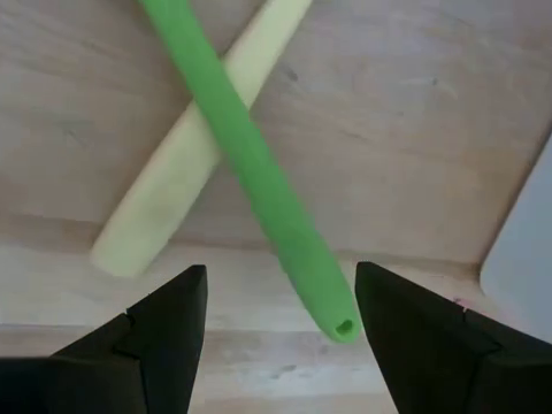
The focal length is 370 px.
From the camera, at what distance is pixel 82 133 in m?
0.11

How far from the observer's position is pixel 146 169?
0.11 meters

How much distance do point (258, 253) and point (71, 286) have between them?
0.236 feet

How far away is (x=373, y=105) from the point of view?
13.7cm

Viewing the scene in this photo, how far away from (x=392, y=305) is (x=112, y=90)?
0.10 meters

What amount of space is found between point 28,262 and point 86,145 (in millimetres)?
49

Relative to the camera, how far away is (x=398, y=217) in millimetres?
165

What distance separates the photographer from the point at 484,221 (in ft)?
0.60

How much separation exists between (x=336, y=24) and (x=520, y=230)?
12.4cm

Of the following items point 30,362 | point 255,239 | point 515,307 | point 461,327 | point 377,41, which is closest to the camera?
point 30,362

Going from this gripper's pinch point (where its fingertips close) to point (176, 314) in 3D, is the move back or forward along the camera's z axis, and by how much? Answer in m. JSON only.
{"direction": "back", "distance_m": 0.036}

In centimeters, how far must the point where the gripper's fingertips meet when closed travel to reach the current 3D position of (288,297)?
6.1

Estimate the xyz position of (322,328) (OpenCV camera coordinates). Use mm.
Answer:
(16, 43, 134)

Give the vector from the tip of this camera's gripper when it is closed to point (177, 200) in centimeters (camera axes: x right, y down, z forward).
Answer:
(-3.2, -2.2, 0.7)

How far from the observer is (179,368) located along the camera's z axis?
0.08 metres

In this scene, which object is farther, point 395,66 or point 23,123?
point 395,66

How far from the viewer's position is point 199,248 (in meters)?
0.14

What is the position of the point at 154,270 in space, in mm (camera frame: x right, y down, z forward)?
(-47, 24, 139)

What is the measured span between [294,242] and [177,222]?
0.04m

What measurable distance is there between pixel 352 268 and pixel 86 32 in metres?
0.14

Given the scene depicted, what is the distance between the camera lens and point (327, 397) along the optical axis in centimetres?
21.4

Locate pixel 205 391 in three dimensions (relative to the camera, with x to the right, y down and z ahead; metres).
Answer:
(-0.035, 0.092, 0.181)

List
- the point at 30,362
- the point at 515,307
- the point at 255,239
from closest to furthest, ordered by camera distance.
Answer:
the point at 30,362, the point at 255,239, the point at 515,307

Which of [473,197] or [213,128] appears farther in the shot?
[473,197]

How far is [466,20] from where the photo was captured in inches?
5.25

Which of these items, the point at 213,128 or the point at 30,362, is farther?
the point at 213,128

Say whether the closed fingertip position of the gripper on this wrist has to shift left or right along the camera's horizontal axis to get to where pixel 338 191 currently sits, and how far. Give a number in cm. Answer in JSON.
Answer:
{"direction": "right", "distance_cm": 2.4}
